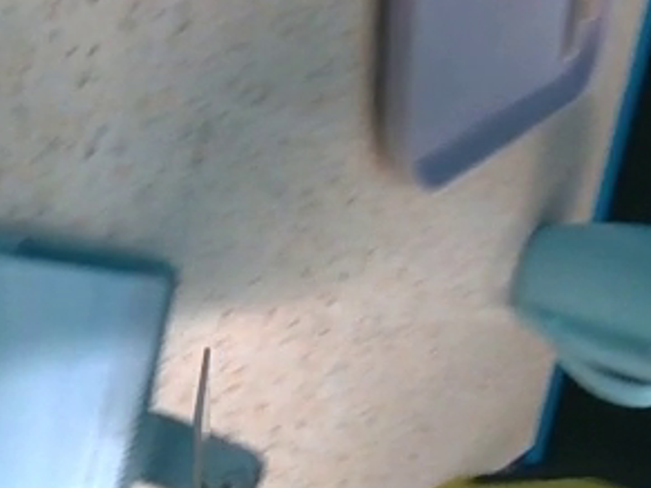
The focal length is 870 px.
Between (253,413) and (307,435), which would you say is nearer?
(253,413)

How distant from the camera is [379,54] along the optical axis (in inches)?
12.41

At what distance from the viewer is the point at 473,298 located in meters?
0.46

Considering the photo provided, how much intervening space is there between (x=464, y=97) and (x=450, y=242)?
0.225 feet

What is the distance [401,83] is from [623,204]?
0.43m

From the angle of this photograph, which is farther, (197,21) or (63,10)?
(197,21)

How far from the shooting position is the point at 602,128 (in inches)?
23.25

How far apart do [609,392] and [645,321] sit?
0.04 meters

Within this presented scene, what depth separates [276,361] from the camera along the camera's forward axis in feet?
0.98

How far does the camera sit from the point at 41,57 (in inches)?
7.25

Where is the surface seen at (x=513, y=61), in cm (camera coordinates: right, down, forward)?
(8.2, -8.0, 41.7)

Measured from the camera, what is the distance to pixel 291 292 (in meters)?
0.30

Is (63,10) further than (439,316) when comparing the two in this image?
No

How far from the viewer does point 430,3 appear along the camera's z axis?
0.33m

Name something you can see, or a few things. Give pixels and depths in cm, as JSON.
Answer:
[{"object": "holder", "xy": [3, 455], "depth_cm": 18.3}]

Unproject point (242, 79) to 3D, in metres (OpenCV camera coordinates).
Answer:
(-0.024, -0.046, 0.250)

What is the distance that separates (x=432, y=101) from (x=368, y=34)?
0.06 m

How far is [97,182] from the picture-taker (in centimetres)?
20.7
